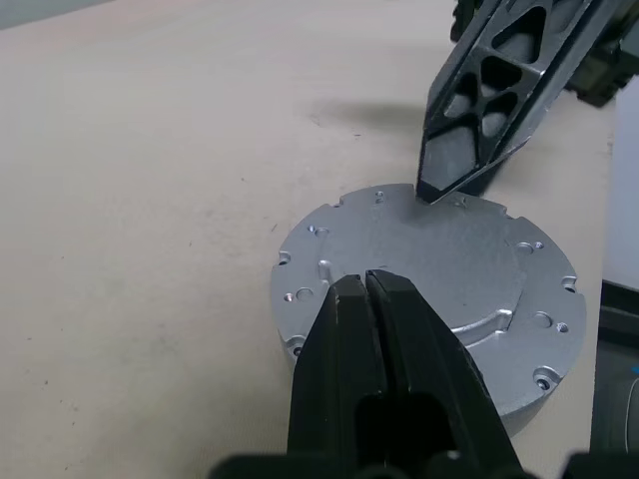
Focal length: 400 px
**Camera distance of the spot at pixel <552, 246>, in cm?**
about 12.0 centimetres

**From where the camera stands, is the spot at pixel <289, 128> or the spot at pixel <535, 283> closer?**
the spot at pixel <535, 283>

**Of the spot at pixel <394, 221> and the spot at pixel <357, 279>, which one is farther from the camera?**
the spot at pixel <394, 221>

**The spot at pixel <551, 75> — depth, in cm?**
about 10.7 centimetres

**Depth of the spot at pixel <44, 397> from the viewer, in cm?**
about 12.2 centimetres

